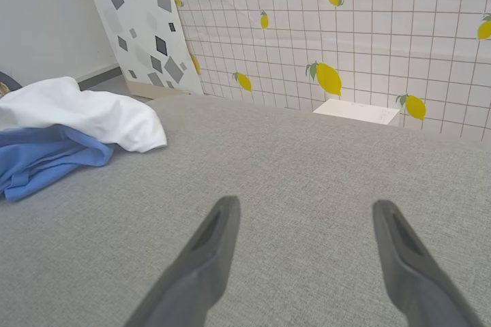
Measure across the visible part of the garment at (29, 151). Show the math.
Real span ≈ 6.7 cm
Opposite edges: (26, 128), (35, 192)
Span in the image = √((35 - 26)² + (192 - 128)²) = 65 px
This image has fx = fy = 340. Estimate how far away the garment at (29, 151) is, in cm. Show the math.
Depth = focal length · real span / span in the image = 340 · 6.7 / 65 = 35.0 cm
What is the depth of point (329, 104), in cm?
92.6
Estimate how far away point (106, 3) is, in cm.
131.7
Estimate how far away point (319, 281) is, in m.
0.211
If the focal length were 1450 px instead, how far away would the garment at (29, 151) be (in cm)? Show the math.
Depth = focal length · real span / span in the image = 1450 · 6.7 / 65 = 149.5 cm
